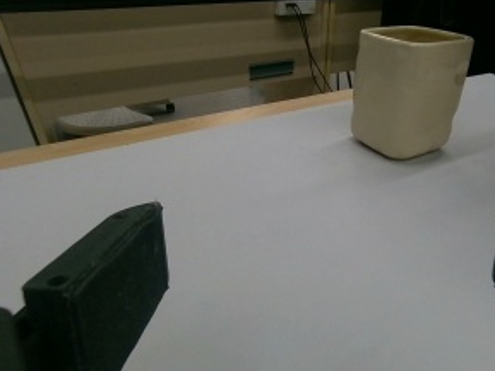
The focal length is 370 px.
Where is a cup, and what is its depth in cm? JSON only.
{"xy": [410, 89], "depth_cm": 31.2}
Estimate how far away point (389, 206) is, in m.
0.29
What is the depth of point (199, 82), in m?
1.45
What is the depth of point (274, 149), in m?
0.38
